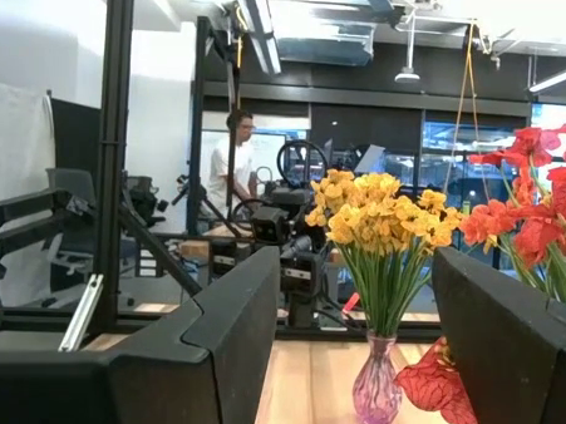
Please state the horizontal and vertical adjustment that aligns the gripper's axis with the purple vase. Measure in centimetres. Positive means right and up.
[4.7, -33.1]
